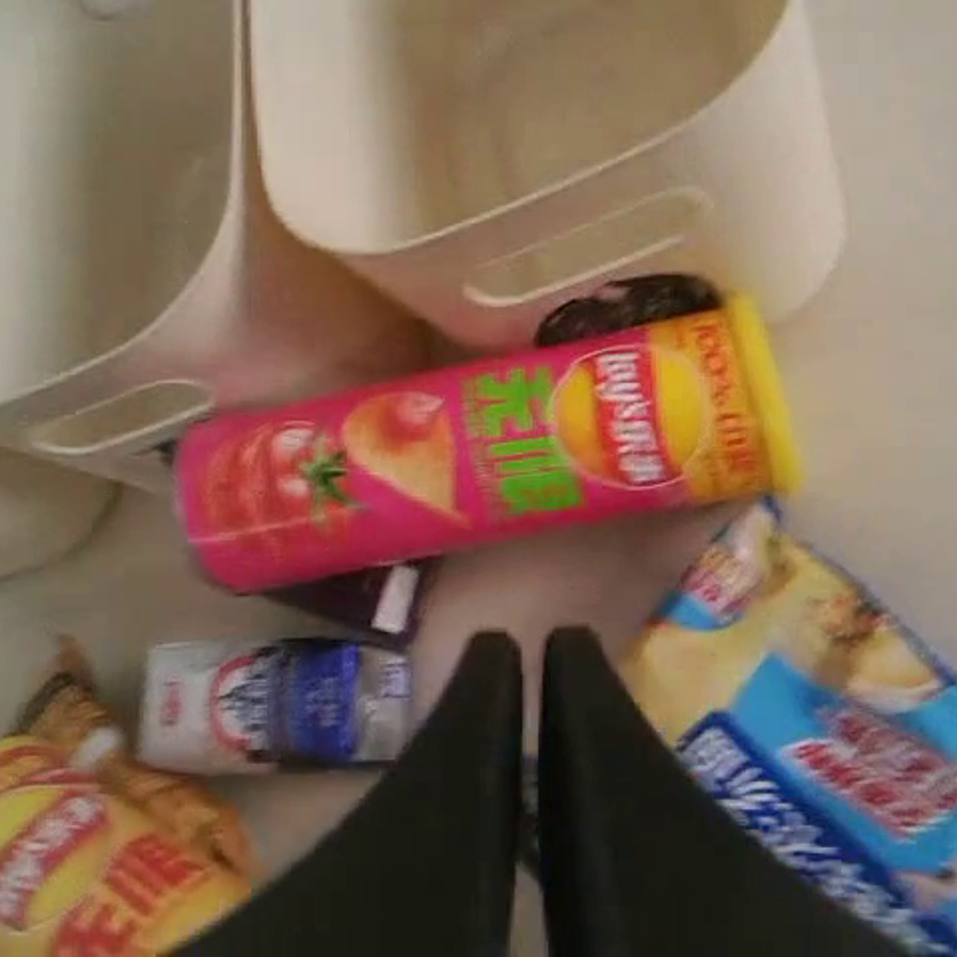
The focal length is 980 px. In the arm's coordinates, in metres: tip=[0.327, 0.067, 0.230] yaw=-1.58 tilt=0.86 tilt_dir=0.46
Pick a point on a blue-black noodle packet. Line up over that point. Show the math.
Blue-black noodle packet: pixel (856, 758)
Where the gripper would land: (830, 779)
Offset right in the picture ≈ 0.007 m
Offset up in the picture ≈ 0.005 m
Picture right, in the arm's axes = (cos(yaw), sin(yaw)) = (cos(-1.58), sin(-1.58)) = (-0.009, -1.000)
Picture up, in the arm's axes = (-sin(yaw), cos(yaw)) = (1.000, -0.009)
Move = offset right * picture right + offset up * picture up = 0.007 * (-0.009, -1.000) + 0.005 * (1.000, -0.009) = (0.005, -0.007) m
Target = tip + move = (0.327, 0.067) + (0.005, -0.007) = (0.332, 0.060) m
Distance to move = sqrt(0.005^2 + (-0.007)^2) = 0.009 m
Lined up already (within 0.02 m)? 0.009 < 0.02, so yes
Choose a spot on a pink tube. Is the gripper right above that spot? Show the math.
Pink tube: pixel (481, 469)
Where the gripper would land: (830, 779)
Offset right in the picture ≈ -0.094 m
Offset up in the picture ≈ 0.093 m
Picture right, in the arm's axes = (cos(yaw), sin(yaw)) = (cos(-1.58), sin(-1.58)) = (-0.009, -1.000)
Picture up, in the arm's axes = (-sin(yaw), cos(yaw)) = (1.000, -0.009)
Move = offset right * picture right + offset up * picture up = -0.094 * (-0.009, -1.000) + 0.093 * (1.000, -0.009) = (0.094, 0.093) m
Target = tip + move = (0.327, 0.067) + (0.094, 0.093) = (0.421, 0.160) m
Distance to move = sqrt(0.094^2 + 0.093^2) = 0.132 m
Lined up (within 0.02 m)? 0.132 >= 0.02, so no
